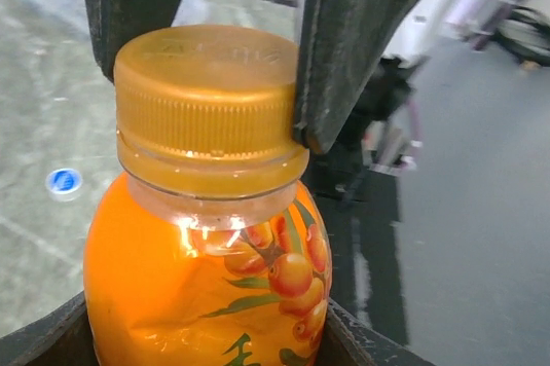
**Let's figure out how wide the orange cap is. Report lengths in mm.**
I'd put it at 32 mm.

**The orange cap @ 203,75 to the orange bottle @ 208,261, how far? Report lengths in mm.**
About 35 mm, straight-line.

